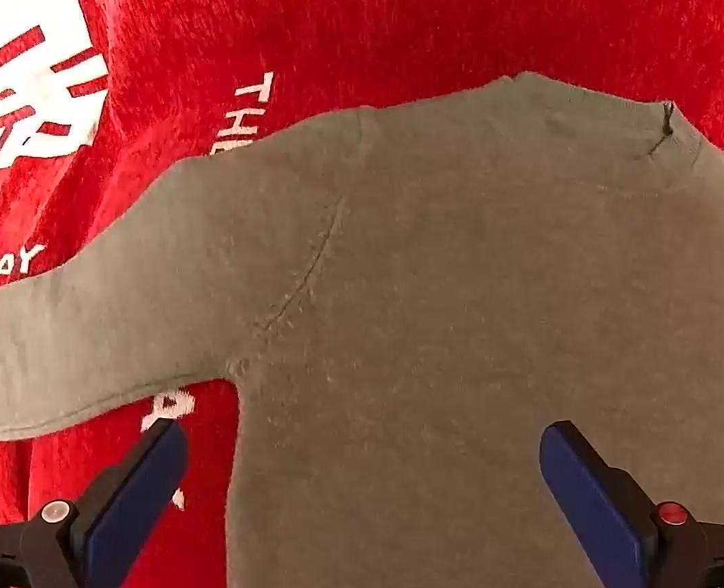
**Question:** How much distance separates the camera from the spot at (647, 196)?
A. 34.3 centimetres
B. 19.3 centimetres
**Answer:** B.

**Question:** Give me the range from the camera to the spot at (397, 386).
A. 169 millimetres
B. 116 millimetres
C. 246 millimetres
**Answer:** A.

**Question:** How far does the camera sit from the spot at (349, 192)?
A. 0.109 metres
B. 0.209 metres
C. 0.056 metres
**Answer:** B.

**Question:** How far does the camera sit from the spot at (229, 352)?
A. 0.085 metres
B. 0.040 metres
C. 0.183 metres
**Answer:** C.

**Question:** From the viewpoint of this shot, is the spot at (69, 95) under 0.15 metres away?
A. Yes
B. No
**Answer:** B.

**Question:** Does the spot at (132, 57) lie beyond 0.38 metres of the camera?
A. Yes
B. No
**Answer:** B.

